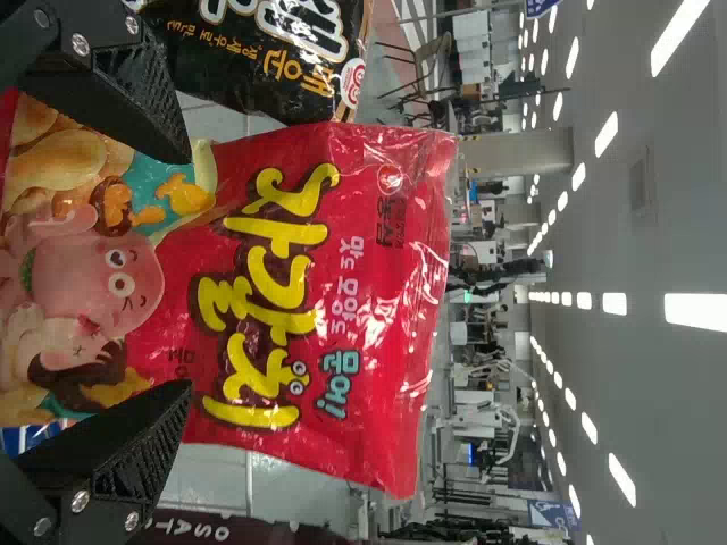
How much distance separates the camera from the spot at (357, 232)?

The spot at (357, 232) sits about 0.198 m away.

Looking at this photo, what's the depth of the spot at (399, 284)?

That's 0.198 m.

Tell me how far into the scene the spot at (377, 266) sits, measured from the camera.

About 0.197 m.

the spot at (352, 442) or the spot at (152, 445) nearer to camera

The spot at (152, 445), by the look of it.

